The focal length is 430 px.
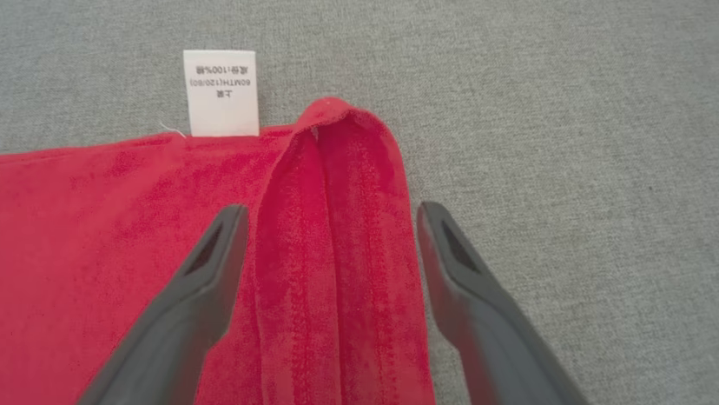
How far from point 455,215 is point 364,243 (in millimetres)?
37

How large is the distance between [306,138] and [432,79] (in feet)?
0.213

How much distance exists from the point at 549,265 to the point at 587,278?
1.4cm

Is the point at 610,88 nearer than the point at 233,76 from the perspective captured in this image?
No

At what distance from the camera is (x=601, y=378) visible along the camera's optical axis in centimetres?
13.9

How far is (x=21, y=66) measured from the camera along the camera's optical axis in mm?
194

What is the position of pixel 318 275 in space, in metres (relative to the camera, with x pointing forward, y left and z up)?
(0.145, 0.014, -0.025)

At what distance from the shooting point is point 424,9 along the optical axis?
0.207 m

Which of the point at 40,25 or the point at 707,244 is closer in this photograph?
the point at 707,244

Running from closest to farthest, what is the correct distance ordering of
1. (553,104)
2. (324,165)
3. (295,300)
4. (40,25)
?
(295,300), (324,165), (553,104), (40,25)

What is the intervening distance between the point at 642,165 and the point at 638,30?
0.078 m

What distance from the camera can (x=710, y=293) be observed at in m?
0.150

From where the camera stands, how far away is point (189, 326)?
7.5 centimetres

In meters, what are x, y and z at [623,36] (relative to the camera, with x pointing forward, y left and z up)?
(0.201, -0.125, 0.078)

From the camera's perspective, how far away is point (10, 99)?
0.184m

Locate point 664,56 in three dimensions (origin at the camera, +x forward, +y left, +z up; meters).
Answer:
(0.197, -0.141, 0.067)

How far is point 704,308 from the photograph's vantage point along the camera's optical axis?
0.486 feet

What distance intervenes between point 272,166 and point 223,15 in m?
0.097

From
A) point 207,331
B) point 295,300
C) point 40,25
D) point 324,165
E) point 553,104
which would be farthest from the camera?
point 40,25

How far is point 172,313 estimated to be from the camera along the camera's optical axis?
76 millimetres

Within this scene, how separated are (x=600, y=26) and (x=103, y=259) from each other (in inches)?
9.40

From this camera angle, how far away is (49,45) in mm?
200

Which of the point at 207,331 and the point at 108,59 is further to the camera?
the point at 108,59
